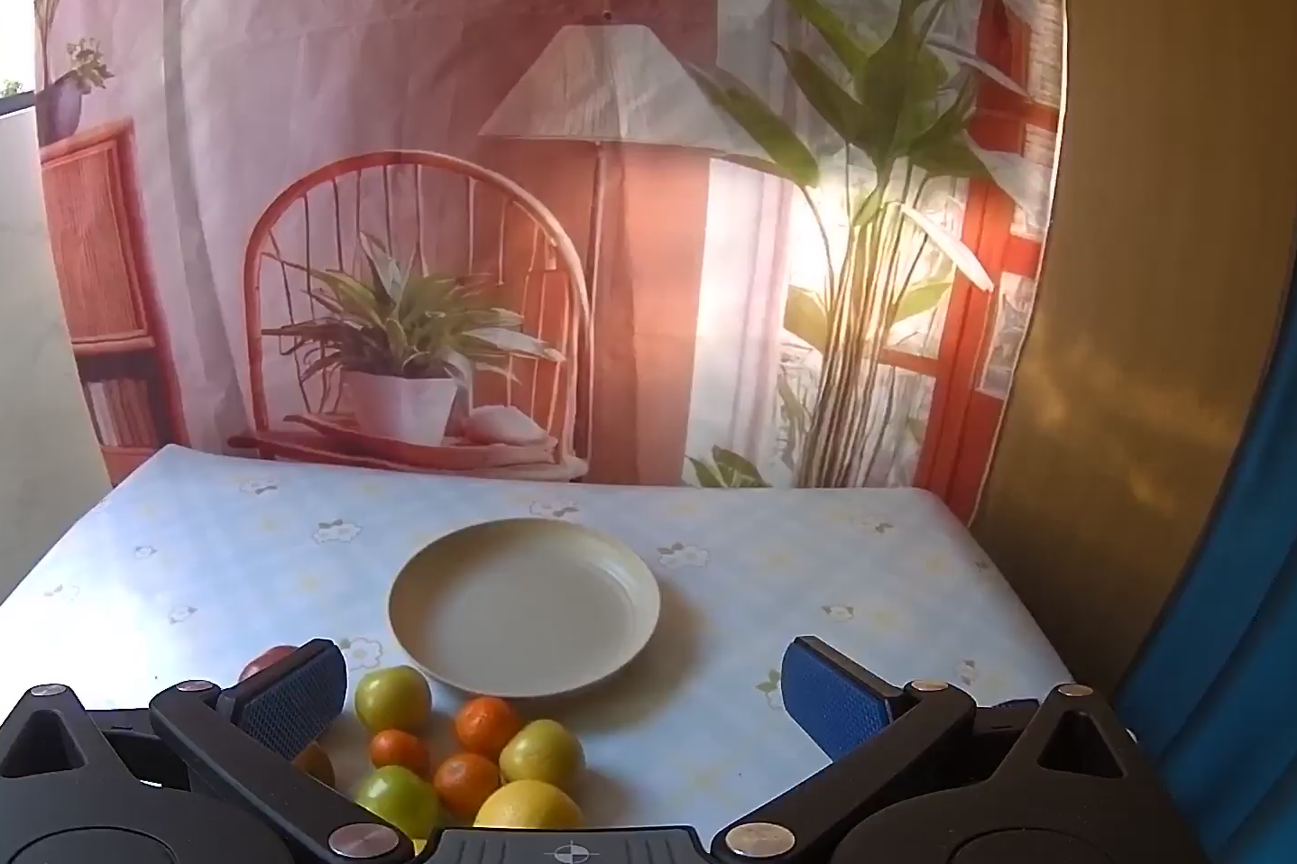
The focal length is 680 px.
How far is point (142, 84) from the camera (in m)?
0.587
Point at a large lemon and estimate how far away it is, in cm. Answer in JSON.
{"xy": [527, 801], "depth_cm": 30.2}
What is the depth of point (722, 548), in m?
0.579
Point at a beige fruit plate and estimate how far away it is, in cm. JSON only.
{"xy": [506, 605], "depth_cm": 50.5}
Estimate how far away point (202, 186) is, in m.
0.654
